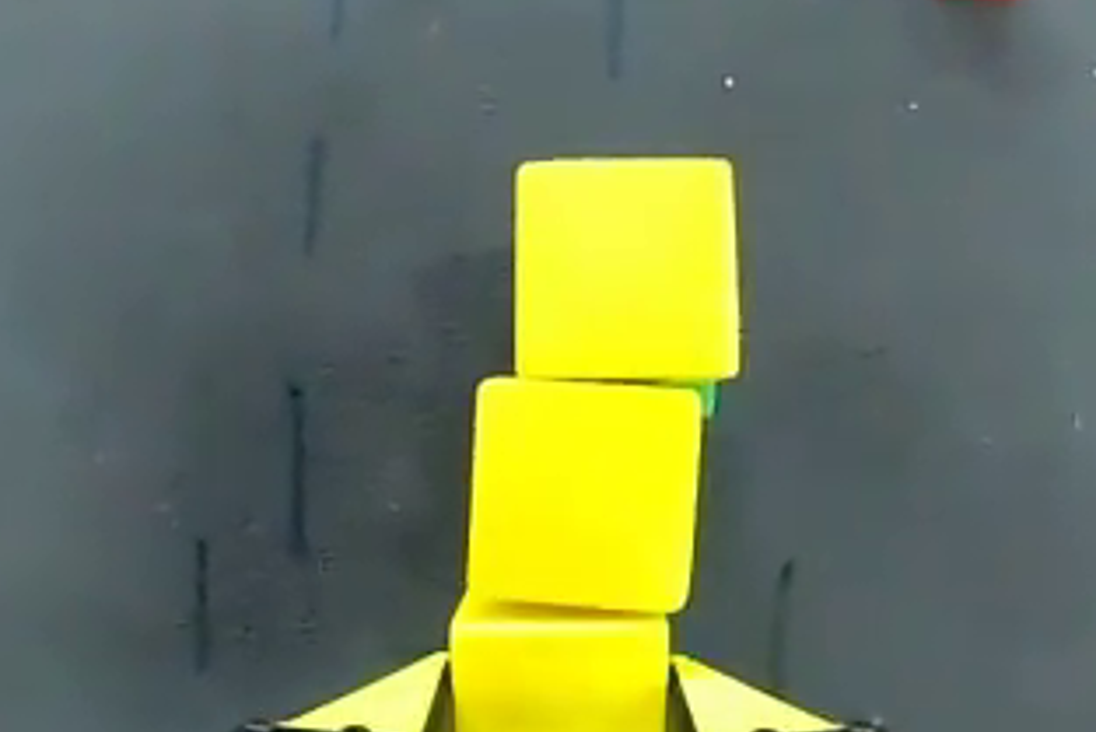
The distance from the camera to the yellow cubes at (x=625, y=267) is 0.10 meters.
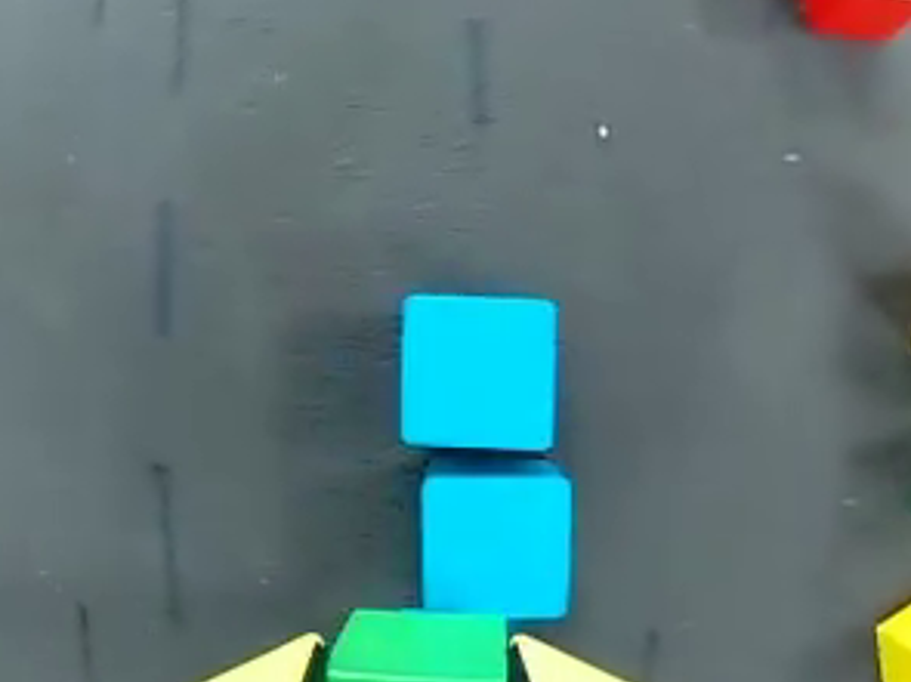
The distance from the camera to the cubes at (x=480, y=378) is 0.13 meters.
